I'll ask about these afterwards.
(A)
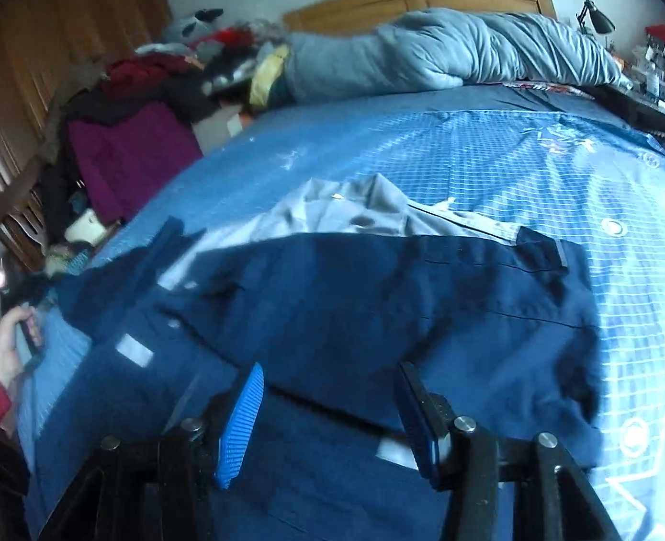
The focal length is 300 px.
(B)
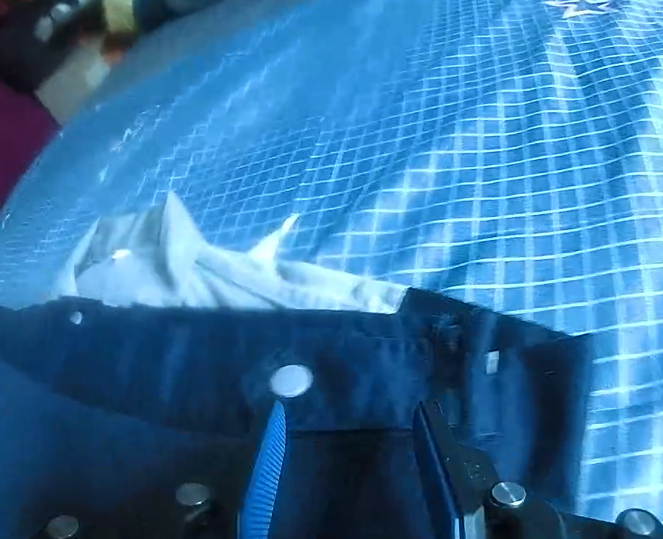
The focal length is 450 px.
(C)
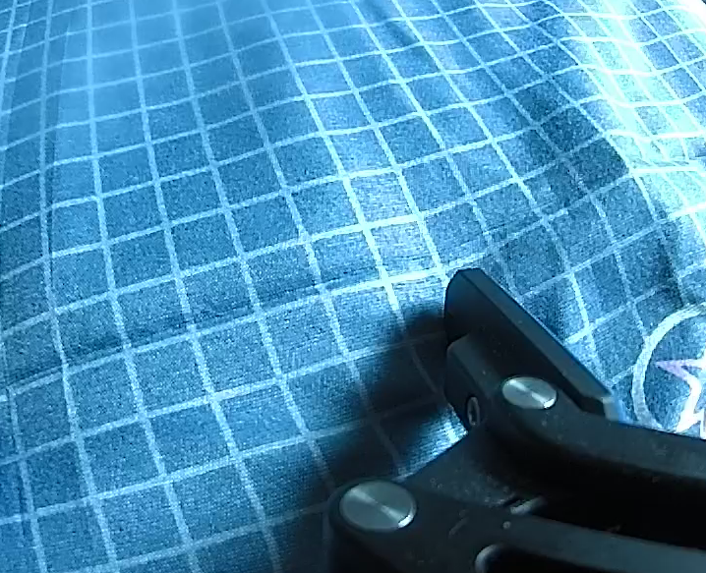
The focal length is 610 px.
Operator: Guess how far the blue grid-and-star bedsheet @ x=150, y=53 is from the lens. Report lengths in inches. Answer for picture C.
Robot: 10.1 inches.
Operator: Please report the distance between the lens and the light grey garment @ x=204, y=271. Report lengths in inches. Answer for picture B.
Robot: 10.6 inches.
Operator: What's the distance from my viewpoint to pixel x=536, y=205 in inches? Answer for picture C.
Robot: 9.1 inches.
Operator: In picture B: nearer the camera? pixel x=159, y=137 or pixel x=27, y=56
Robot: Pixel x=159, y=137.
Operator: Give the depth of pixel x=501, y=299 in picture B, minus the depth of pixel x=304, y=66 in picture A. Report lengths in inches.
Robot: -32.8 inches.
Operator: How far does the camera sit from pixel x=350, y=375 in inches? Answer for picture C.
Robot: 7.6 inches.
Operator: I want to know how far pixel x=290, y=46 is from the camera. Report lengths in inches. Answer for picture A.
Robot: 44.7 inches.
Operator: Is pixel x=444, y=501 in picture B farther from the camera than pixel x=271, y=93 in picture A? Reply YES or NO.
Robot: NO.
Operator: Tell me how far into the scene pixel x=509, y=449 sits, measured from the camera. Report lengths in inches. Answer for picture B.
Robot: 5.2 inches.
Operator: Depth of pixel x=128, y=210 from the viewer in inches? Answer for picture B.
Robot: 14.6 inches.
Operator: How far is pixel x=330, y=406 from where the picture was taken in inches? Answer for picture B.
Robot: 6.5 inches.
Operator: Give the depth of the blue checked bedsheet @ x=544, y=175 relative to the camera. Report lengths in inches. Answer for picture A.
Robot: 14.2 inches.
